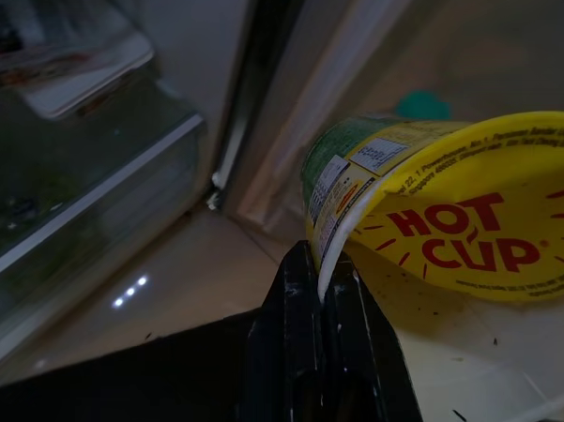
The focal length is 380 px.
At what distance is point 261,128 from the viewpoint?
420mm

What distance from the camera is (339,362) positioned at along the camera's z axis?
0.214 feet

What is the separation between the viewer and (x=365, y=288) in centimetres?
7.7

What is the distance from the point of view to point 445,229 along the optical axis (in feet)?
0.401

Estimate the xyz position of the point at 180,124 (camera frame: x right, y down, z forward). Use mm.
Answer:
(-125, -107, 463)

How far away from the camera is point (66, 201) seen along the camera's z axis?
1.353ft

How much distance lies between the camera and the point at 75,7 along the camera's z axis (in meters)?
0.351

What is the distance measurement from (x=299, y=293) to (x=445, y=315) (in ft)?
0.282

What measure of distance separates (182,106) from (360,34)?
0.299 m

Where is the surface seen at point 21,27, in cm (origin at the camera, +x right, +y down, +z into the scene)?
(-22.4, -15.8, 31.9)

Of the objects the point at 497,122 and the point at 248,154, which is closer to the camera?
the point at 497,122

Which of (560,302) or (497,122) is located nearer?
(497,122)

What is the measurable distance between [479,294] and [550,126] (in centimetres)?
8.1

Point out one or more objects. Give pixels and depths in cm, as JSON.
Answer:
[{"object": "yellow Hot Cup noodle cup", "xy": [451, 218], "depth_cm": 11.7}]

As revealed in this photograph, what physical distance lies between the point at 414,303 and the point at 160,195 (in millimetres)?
523

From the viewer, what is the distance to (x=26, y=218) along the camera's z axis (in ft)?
1.350

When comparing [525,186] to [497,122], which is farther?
[525,186]

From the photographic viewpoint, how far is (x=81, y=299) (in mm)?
587
